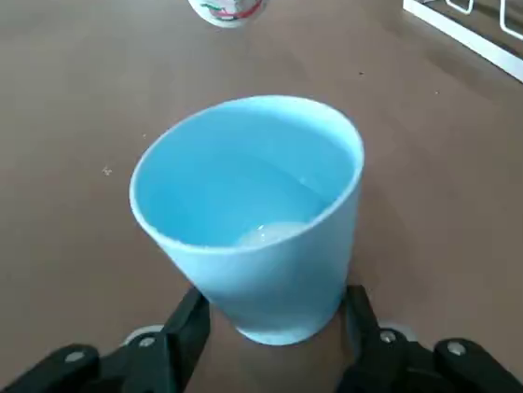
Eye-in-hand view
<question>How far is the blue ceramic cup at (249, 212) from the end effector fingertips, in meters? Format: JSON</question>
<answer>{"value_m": 0.041}</answer>
